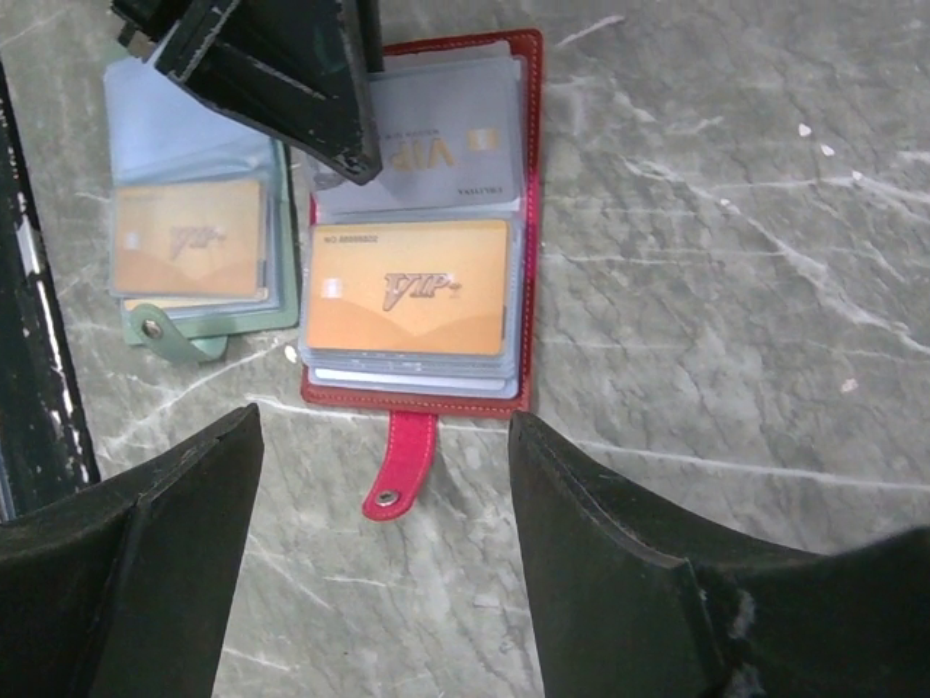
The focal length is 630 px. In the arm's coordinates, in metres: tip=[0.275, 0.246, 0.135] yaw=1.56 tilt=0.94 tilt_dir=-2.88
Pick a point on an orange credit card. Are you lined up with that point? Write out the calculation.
Orange credit card: at (409, 279)
Spot straight below the gripper: (489, 396)
Error right in the image: about -0.033 m
Error up in the image: about 0.048 m
Image right, in the arm's axes = (cos(yaw), sin(yaw)) = (cos(1.56), sin(1.56)) = (0.011, 1.000)
Image up, in the arm's axes = (-sin(yaw), cos(yaw)) = (-1.000, 0.011)
Move = error right * image right + error up * image up = -0.033 * (0.011, 1.000) + 0.048 * (-1.000, 0.011) = (-0.048, -0.032) m
New position = tip + move = (0.275, 0.246) + (-0.048, -0.032) = (0.227, 0.214) m
Distance to move = sqrt((-0.048)^2 + (-0.032)^2) = 0.058 m
Lined up (within 0.02 m)? 0.058 >= 0.02, so no
